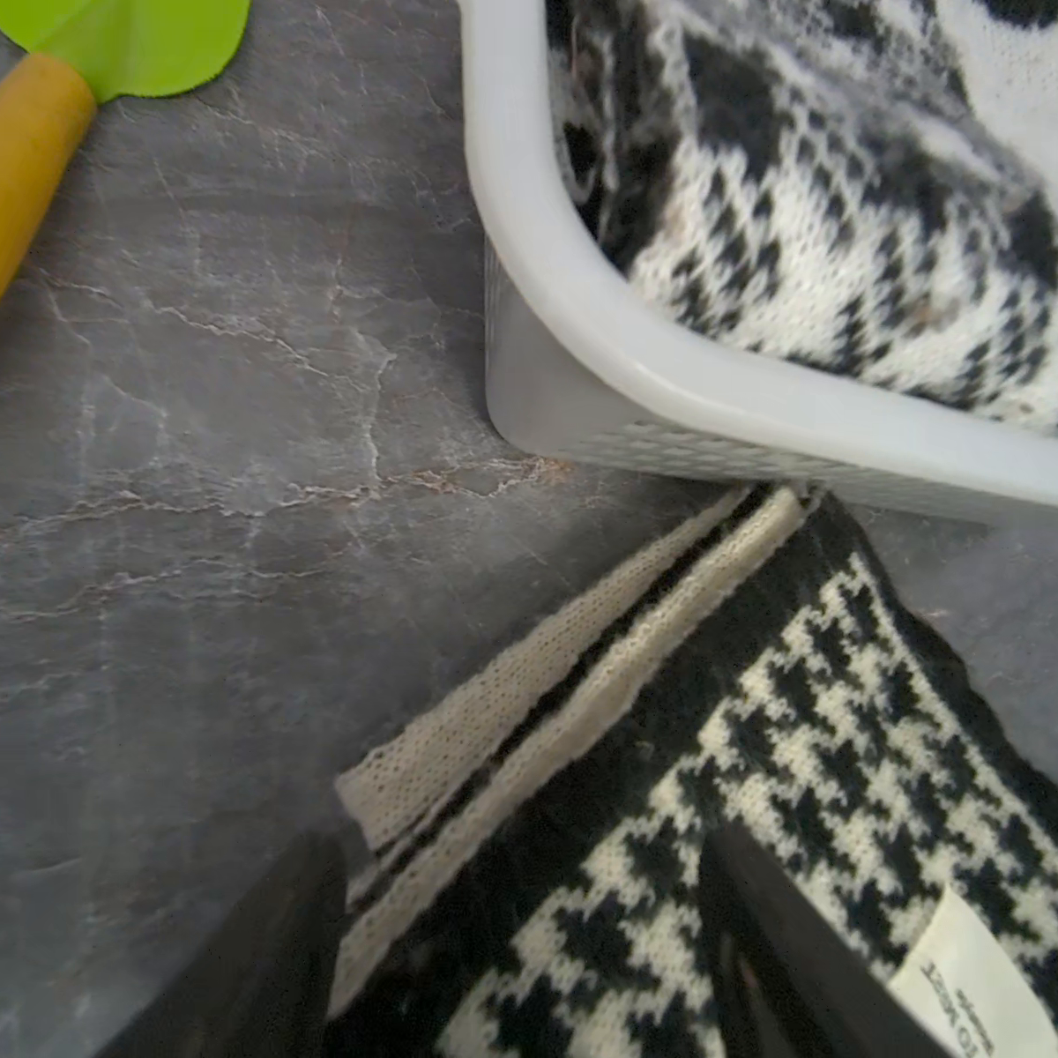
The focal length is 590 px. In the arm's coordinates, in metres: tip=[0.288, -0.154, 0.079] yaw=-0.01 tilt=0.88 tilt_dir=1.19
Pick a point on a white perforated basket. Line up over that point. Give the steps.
White perforated basket: pixel (696, 387)
Going straight down, the gripper lands at: (440, 827)
Error right in the image ≈ 0.011 m
Error up in the image ≈ 0.060 m
Image right, in the arm's axes = (cos(yaw), sin(yaw)) = (cos(-0.01), sin(-0.01)) = (1.000, -0.010)
Image up, in the arm's axes = (-sin(yaw), cos(yaw)) = (0.010, 1.000)
Move = error right × image right + error up × image up = 0.011 × (1.000, -0.010) + 0.060 × (0.010, 1.000) = (0.012, 0.060) m
Goal = tip + move = (0.288, -0.154) + (0.012, 0.060) = (0.300, -0.094) m
Distance to move = √(0.012² + 0.060²) = 0.061 m
Lined up before the move (within 0.02 m)? 0.061 ≥ 0.02, so no
